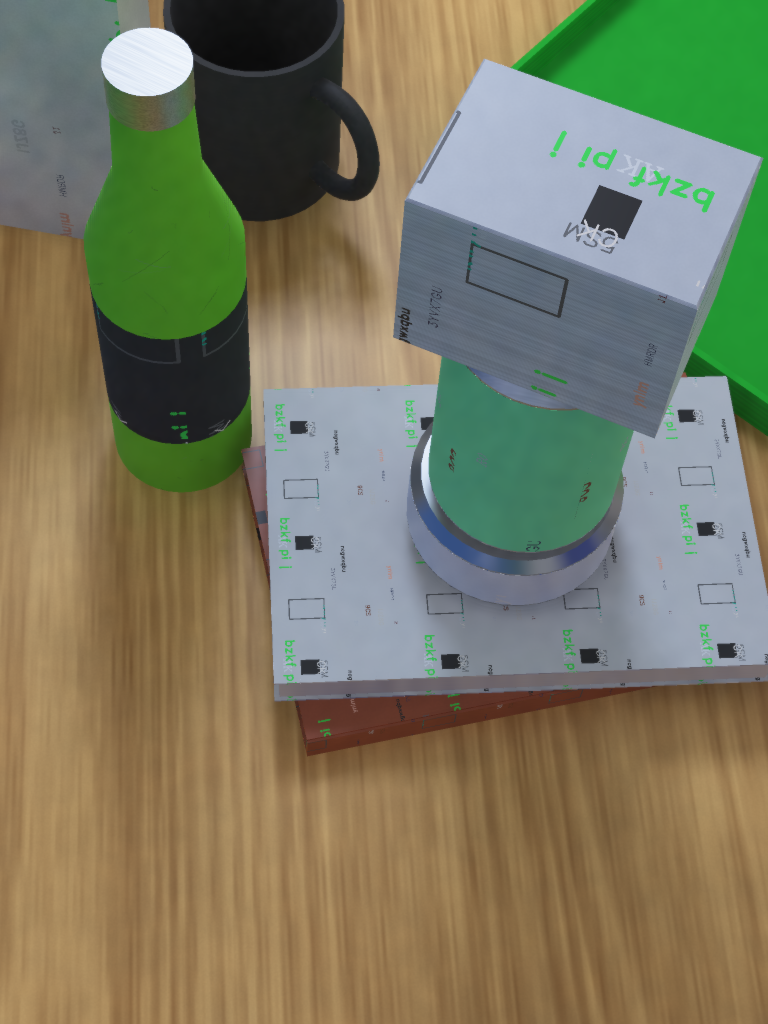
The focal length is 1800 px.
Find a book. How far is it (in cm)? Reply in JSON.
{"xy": [446, 640], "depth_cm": 71.4}
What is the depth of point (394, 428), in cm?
76.2
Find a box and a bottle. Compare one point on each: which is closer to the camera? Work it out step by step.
Box: pixel (568, 245), depth: about 53.8 cm
Bottle: pixel (168, 277), depth: about 65.2 cm
Comparison: 53.8 < 65.2
Answer: box
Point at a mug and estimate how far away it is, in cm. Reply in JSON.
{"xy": [273, 112], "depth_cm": 78.9}
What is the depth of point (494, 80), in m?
0.569
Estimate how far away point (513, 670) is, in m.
0.709
